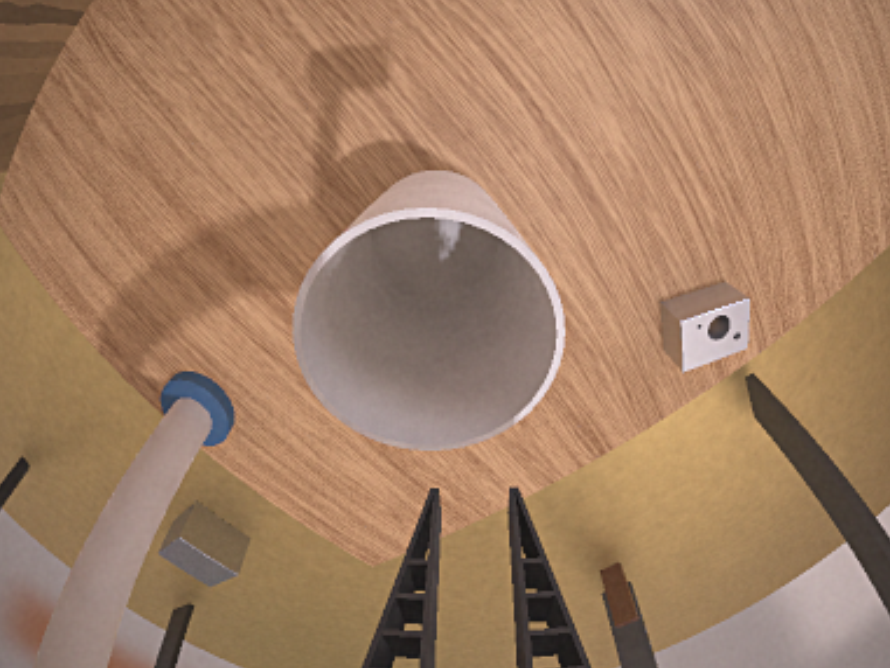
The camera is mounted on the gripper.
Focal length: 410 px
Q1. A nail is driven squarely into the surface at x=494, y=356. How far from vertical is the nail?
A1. about 90 deg

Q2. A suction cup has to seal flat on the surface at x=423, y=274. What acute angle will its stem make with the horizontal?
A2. about 90 deg

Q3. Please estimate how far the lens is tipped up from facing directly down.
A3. about 27 deg

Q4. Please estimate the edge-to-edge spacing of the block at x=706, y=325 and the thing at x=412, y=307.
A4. about 6 in

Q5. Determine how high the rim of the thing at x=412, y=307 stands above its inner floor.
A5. about 7 in

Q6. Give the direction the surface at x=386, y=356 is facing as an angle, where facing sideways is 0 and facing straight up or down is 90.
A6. about 0 deg

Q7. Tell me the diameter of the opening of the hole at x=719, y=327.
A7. about 1 in

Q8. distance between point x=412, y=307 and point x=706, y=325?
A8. about 10 in

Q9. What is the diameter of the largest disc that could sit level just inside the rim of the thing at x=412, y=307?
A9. about 4 in

